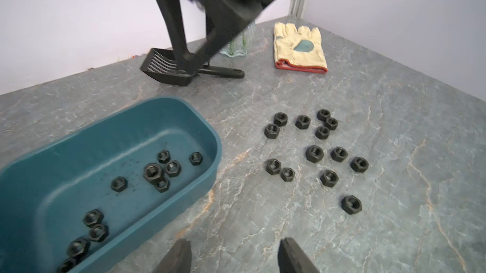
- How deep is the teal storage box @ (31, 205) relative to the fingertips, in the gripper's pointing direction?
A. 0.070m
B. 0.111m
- B. 0.111m
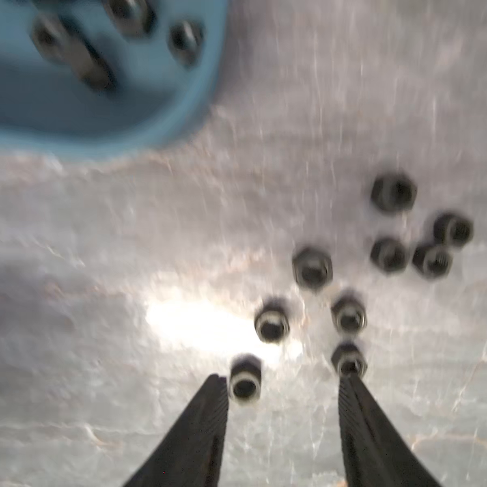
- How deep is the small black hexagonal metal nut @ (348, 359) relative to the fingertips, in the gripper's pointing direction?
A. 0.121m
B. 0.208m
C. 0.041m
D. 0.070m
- D. 0.070m
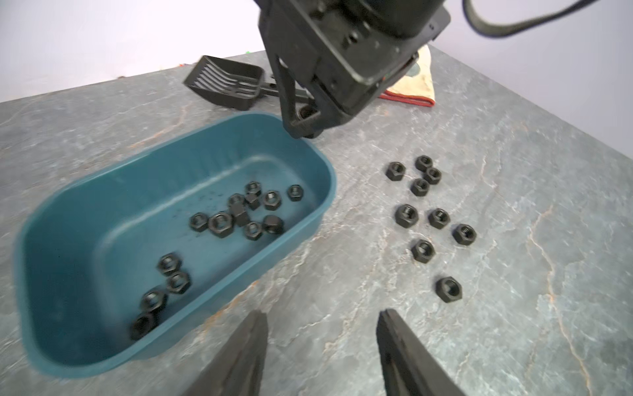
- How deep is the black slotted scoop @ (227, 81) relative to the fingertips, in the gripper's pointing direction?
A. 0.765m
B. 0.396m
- B. 0.396m
